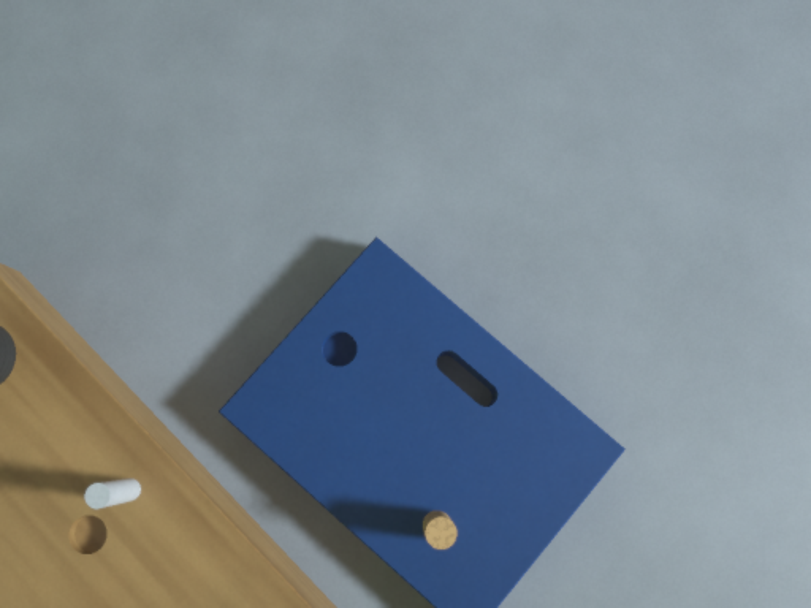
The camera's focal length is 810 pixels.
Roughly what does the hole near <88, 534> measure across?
~1 cm.

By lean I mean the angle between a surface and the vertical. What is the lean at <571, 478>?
~90°.

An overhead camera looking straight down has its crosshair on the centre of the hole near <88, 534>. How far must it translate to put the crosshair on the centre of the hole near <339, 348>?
~9 cm.

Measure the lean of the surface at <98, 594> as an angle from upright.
~90°.

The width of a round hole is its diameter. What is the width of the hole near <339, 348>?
~1 cm.

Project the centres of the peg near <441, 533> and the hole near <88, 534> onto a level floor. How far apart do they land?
~10 cm.

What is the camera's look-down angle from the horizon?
~80°.

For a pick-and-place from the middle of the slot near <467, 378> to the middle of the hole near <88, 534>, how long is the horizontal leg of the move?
~12 cm.

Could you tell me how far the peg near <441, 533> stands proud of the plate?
~2 cm.

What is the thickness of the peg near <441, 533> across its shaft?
~1 cm.

